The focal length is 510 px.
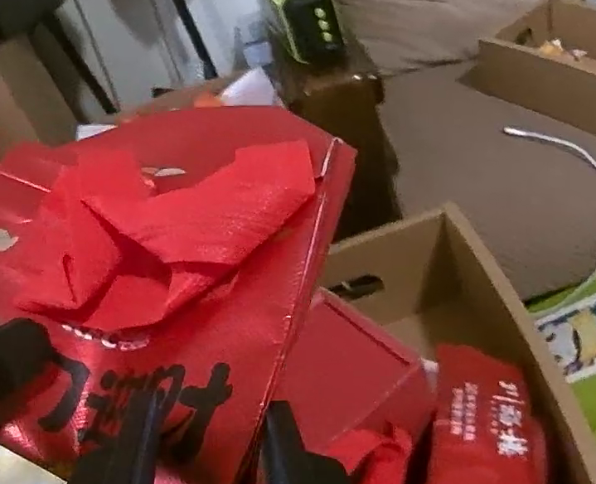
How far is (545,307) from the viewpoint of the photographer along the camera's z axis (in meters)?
0.59

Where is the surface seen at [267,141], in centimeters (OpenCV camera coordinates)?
(-1.0, -3.5, 17.6)

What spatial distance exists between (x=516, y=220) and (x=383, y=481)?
1.336ft

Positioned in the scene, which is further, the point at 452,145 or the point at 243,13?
the point at 243,13

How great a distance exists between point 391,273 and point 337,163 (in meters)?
0.32

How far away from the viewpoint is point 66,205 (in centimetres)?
16.7

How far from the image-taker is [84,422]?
13.4cm

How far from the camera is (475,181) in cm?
58.3

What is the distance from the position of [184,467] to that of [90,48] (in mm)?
1194

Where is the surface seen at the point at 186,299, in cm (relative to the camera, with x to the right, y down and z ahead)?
(-3.1, 1.6, 14.0)

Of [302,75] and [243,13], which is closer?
[302,75]

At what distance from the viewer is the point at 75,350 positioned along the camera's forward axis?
143mm

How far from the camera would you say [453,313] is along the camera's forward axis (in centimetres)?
48.0

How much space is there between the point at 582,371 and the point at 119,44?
1147mm

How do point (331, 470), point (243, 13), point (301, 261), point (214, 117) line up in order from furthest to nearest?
point (243, 13), point (214, 117), point (301, 261), point (331, 470)

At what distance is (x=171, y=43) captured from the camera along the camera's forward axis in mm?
1135

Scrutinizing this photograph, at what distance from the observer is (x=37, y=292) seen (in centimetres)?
14.9

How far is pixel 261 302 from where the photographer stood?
13.5cm

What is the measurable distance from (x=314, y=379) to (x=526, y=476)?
13.6cm

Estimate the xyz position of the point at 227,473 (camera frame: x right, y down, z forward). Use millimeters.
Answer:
(-15, 55, 112)

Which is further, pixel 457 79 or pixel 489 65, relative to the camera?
pixel 457 79

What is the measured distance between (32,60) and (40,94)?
0.289ft

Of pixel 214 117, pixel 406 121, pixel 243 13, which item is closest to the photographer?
pixel 214 117
